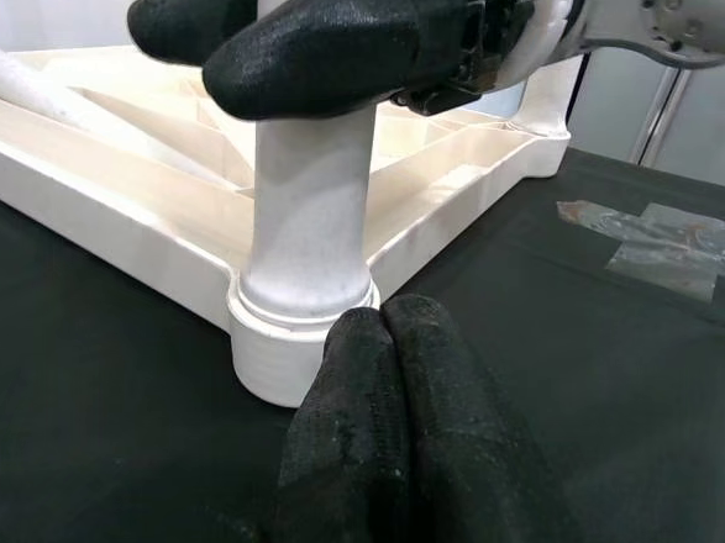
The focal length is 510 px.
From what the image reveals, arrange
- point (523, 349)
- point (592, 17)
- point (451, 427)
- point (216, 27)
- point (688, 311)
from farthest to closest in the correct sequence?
point (688, 311), point (523, 349), point (592, 17), point (216, 27), point (451, 427)

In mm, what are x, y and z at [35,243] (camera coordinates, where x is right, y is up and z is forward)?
(-171, 14, 258)

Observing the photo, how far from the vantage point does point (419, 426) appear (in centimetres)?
6.4

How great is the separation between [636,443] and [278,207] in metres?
0.17

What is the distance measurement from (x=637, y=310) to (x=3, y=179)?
1.201 ft

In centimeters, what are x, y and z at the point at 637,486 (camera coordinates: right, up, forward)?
(10.3, -8.1, 18.8)

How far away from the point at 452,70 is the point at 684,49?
0.10 meters

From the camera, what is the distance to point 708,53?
0.583 feet

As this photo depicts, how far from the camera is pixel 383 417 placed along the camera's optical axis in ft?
0.21

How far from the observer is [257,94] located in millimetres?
97

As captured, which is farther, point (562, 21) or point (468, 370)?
point (562, 21)

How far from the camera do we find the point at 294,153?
0.14m

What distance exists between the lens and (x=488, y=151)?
1.363ft

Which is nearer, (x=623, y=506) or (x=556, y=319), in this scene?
(x=623, y=506)

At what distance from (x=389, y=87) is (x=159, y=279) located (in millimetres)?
150

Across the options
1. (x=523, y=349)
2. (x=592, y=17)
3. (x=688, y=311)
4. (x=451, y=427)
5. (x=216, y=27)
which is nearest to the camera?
(x=451, y=427)

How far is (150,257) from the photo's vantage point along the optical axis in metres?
0.22

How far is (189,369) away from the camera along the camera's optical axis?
20.3 cm

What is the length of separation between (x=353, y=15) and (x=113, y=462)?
0.16 metres

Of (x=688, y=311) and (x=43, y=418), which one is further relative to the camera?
(x=688, y=311)

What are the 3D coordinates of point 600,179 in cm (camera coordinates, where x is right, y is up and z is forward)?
(22.8, 8.8, 48.2)

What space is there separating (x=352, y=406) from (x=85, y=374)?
17.2cm

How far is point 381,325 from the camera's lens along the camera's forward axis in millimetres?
85
